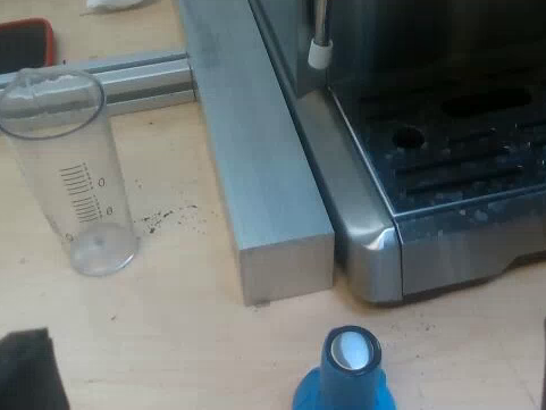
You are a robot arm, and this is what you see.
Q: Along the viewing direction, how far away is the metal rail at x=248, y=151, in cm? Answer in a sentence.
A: The metal rail at x=248, y=151 appears at a camera distance of 39.3 centimetres.
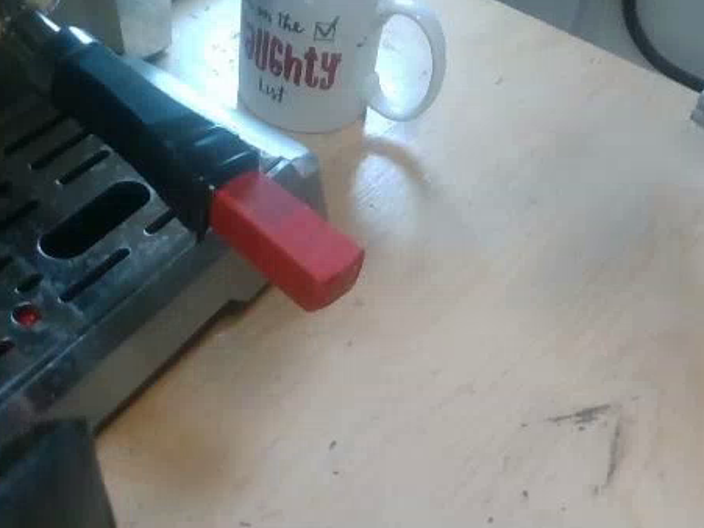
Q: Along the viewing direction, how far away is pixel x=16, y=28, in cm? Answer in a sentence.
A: Pixel x=16, y=28 appears at a camera distance of 31.8 centimetres.
